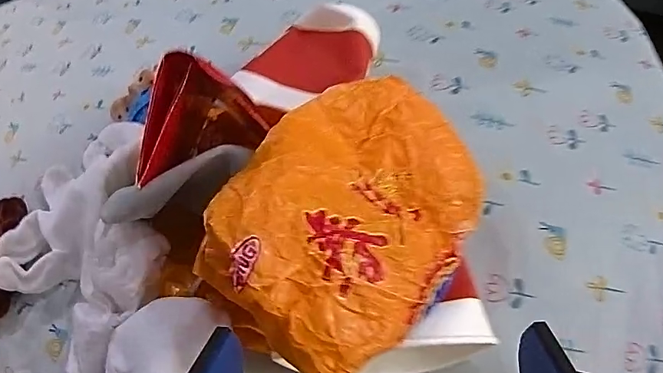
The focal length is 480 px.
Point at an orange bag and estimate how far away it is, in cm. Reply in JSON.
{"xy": [334, 236], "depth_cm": 15.6}
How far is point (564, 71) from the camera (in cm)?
30.1
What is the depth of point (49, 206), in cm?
25.2
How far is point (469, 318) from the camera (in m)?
0.187
